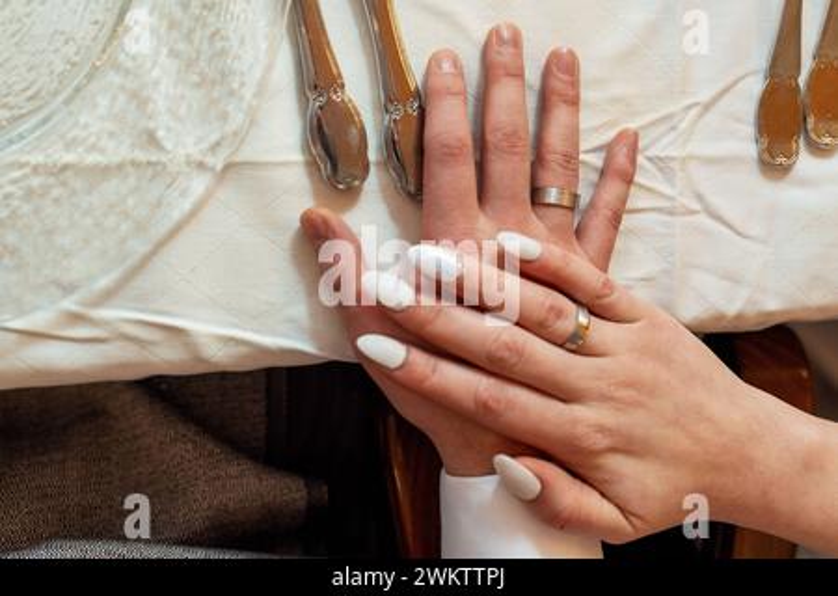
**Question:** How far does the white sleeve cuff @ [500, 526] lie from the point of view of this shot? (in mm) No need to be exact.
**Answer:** 569

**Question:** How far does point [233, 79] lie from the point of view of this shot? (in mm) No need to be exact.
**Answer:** 542

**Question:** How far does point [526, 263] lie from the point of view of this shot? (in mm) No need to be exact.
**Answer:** 553

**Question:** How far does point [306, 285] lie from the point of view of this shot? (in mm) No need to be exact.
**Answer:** 549

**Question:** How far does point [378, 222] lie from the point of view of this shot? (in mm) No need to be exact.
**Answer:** 554

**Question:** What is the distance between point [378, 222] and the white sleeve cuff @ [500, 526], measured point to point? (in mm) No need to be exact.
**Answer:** 139

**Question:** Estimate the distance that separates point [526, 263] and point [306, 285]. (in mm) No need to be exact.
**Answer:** 91

